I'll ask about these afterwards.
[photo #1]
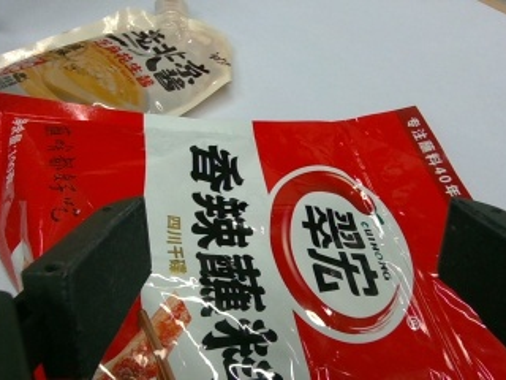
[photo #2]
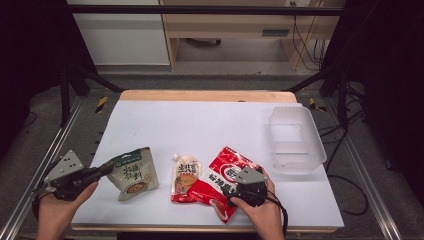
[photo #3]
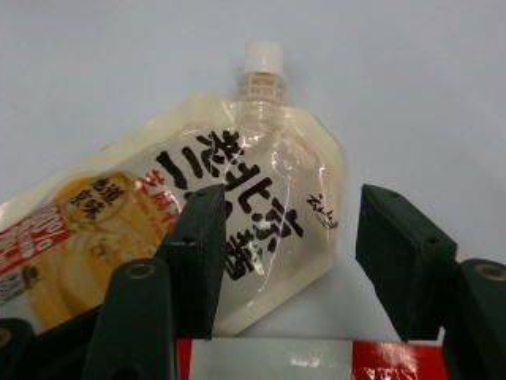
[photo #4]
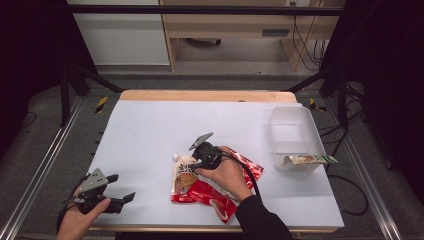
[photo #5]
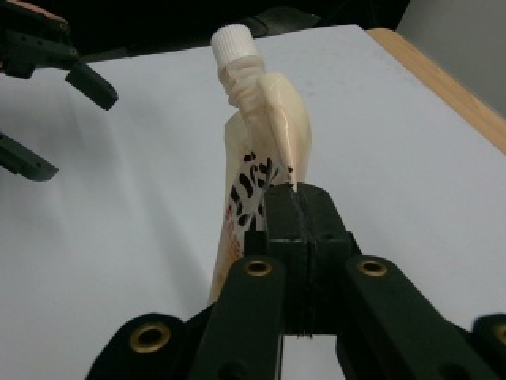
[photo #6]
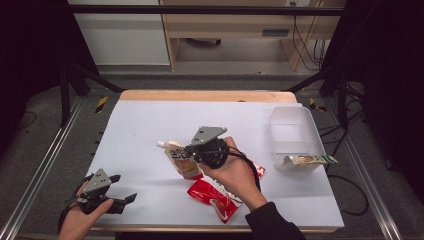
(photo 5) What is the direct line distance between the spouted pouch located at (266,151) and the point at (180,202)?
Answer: 7.9 inches
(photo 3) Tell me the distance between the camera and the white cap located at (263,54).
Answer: 5.8 inches
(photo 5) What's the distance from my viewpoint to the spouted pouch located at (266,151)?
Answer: 4.4 inches
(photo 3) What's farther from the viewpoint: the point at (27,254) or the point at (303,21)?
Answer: the point at (303,21)
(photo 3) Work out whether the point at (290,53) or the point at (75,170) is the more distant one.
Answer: the point at (290,53)
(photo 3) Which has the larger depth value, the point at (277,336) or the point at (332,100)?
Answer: the point at (332,100)
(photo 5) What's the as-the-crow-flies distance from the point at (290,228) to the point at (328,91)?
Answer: 14.6 inches
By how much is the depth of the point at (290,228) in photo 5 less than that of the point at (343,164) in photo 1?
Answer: 4.1 inches
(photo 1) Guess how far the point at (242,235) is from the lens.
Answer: 5.9 inches
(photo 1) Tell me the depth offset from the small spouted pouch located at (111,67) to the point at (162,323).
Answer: -2.6 inches
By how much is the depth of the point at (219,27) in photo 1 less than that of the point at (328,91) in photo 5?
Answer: 6.5 inches
